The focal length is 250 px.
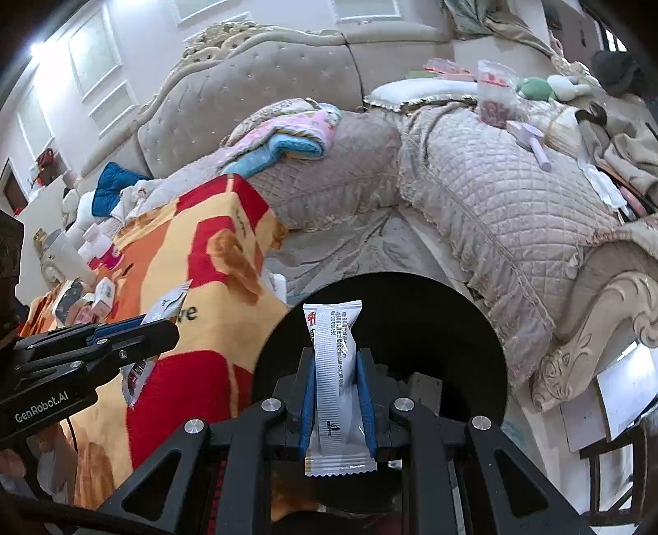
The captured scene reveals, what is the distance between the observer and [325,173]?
938 millimetres

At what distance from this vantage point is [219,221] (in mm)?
358

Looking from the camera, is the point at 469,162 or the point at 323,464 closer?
the point at 323,464

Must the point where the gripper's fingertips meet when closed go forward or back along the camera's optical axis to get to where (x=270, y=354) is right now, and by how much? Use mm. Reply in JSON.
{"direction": "forward", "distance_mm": 88}

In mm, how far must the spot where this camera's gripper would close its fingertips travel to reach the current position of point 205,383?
133

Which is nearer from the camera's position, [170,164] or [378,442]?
[378,442]

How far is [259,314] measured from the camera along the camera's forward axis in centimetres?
31.4

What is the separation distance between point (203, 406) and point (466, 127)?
0.959m

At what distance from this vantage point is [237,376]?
226 millimetres

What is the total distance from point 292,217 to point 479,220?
753mm

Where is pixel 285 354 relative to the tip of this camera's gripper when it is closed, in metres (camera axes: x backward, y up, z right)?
(-0.106, -0.023, -0.045)

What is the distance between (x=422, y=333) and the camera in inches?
9.96

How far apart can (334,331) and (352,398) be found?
1.31 inches

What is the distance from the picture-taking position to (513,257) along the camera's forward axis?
450 mm

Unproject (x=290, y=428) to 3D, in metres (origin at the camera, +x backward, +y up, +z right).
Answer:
(-0.072, -0.043, -0.013)

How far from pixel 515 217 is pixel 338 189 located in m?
0.733

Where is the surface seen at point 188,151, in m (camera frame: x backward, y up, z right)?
(-1.228, 0.883, -0.895)

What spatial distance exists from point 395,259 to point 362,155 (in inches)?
17.42

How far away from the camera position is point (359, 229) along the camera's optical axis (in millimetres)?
1048

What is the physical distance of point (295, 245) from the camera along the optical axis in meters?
1.071

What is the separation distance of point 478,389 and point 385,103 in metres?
1.359

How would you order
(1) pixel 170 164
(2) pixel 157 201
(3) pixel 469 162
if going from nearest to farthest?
(3) pixel 469 162, (2) pixel 157 201, (1) pixel 170 164

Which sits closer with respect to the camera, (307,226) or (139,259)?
(139,259)

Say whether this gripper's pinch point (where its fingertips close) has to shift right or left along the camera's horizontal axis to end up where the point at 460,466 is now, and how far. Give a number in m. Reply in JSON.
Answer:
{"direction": "right", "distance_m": 0.040}

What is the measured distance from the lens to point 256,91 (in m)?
1.055

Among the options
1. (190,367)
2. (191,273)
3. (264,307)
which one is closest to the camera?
(190,367)

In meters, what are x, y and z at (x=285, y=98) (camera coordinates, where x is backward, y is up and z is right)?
(-1.119, 1.107, -0.261)
